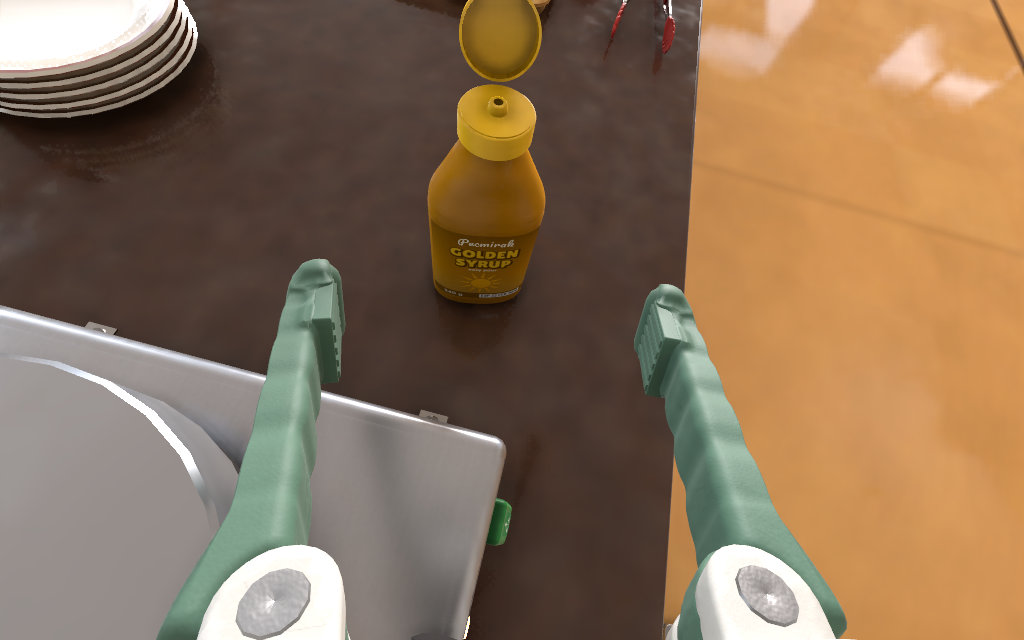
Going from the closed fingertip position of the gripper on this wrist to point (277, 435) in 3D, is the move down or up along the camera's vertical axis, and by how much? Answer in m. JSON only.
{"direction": "down", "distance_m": 0.030}

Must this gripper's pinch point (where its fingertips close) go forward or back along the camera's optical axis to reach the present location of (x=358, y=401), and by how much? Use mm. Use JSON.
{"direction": "forward", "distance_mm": 45}

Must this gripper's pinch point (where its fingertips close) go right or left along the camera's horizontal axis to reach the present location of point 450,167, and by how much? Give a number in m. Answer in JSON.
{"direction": "left", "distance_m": 0.027}

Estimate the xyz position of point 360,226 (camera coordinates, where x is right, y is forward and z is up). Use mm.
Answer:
(-128, 360, 79)

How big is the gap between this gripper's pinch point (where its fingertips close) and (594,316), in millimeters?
193

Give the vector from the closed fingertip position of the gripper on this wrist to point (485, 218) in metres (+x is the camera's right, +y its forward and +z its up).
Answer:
(-0.009, 0.067, 0.053)

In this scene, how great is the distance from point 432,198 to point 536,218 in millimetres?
62

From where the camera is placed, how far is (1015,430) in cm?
139.0

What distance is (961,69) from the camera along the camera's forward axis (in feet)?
7.428

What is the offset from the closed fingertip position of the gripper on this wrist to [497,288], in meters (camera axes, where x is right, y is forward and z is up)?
(-0.005, 0.142, 0.018)

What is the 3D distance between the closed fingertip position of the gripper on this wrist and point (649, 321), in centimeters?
6.1

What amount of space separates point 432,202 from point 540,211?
0.064 m

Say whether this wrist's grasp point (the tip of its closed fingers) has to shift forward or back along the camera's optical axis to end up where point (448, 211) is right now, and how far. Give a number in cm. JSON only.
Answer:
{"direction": "forward", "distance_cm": 6.6}

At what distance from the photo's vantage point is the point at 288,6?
46.2 centimetres

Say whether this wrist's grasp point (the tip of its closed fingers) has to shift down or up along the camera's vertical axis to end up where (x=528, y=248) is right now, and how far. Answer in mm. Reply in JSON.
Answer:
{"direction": "up", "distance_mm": 42}

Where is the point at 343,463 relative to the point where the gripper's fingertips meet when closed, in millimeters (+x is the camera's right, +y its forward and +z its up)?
(-75, 29, -75)

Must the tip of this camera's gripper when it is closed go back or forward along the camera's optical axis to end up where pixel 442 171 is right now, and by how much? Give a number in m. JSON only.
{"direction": "forward", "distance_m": 0.059}

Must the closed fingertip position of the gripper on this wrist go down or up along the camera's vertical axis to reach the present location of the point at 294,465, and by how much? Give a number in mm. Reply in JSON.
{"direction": "down", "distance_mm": 35}

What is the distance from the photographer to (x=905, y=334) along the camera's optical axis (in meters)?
1.492

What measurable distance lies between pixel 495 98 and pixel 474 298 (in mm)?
160
